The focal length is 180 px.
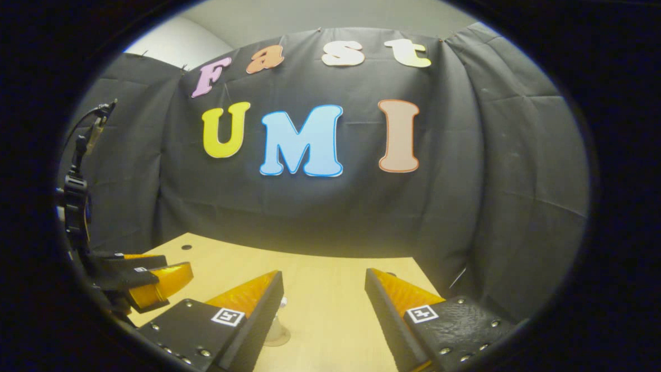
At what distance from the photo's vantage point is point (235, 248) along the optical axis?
65.9 cm

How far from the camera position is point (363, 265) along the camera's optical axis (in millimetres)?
616

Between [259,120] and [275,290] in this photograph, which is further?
[259,120]

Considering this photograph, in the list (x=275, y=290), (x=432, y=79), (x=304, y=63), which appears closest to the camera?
(x=275, y=290)

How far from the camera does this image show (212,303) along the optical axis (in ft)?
0.225

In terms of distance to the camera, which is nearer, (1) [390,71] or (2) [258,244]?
(1) [390,71]

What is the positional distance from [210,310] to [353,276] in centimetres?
57.4

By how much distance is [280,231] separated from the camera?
27.91 inches

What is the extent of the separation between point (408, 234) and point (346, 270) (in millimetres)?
283

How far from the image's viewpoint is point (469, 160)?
52.5 cm

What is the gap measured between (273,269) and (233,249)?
9.35 inches

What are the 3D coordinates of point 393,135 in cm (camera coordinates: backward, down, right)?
(-58.2, -20.3, 22.3)

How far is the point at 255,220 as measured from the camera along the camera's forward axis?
2.377 ft

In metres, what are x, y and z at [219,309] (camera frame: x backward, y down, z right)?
(-0.060, 0.075, -0.060)

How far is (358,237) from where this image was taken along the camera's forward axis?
0.658 m

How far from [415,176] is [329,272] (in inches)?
19.30

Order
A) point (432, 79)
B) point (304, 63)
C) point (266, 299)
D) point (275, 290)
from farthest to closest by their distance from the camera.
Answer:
point (304, 63) → point (432, 79) → point (275, 290) → point (266, 299)

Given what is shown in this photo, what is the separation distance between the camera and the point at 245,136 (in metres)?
0.704

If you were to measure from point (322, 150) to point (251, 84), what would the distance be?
55.3 centimetres

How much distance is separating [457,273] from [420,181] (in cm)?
51.7

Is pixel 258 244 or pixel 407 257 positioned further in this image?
pixel 258 244

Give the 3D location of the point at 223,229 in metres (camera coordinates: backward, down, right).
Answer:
(-0.752, 0.241, -0.534)

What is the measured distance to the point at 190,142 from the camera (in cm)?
73.1
